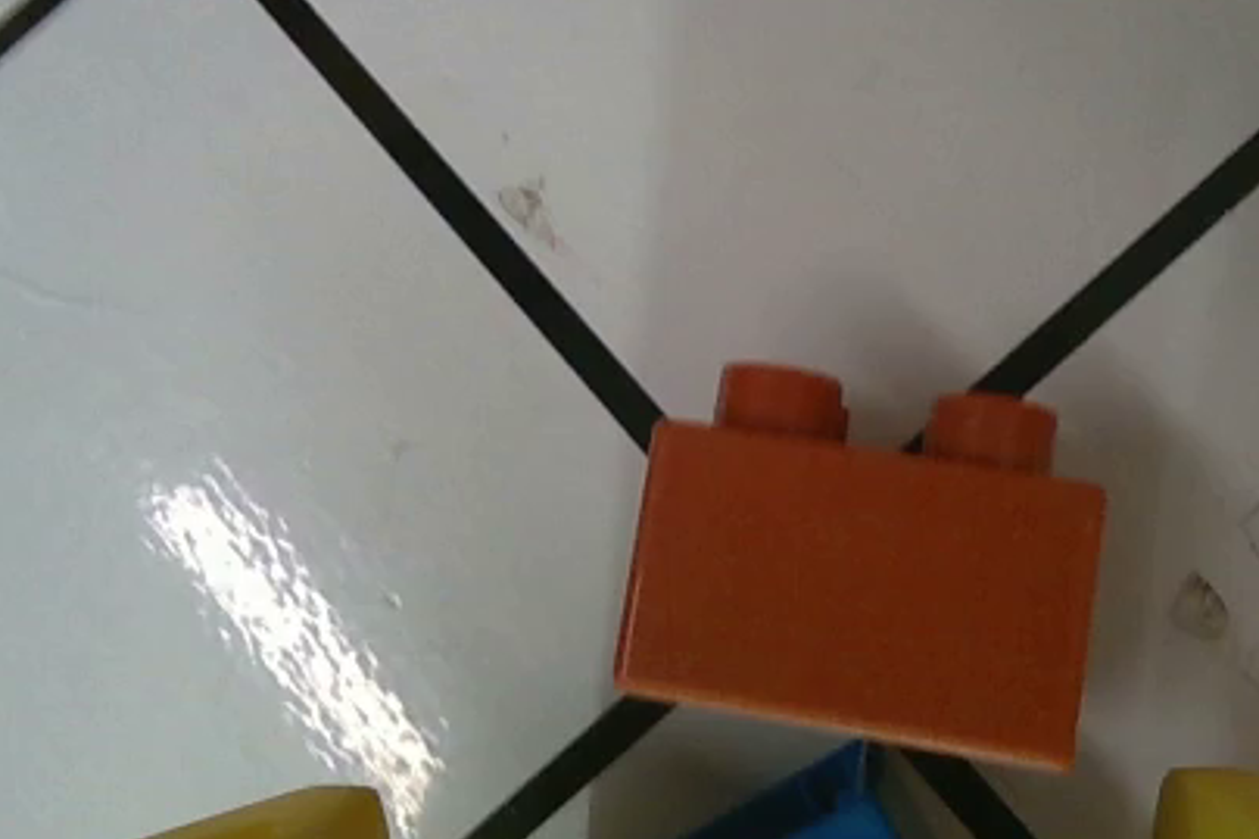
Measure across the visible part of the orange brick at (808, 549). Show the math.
Actual size ≈ 3.1 cm
Edges: (639, 524), (1095, 593)
Apparent size = √((1095 - 639)² + (593 - 524)²) = 461 px
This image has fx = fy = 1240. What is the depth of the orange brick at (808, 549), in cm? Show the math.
Depth = focal length × actual size / apparent size = 1240 × 3.1 / 461 = 8.3 cm
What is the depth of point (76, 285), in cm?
12.8
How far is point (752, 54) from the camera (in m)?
0.123
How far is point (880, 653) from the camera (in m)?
0.083
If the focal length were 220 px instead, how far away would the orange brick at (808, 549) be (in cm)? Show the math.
Depth = focal length × actual size / apparent size = 220 × 3.1 / 461 = 1.5 cm
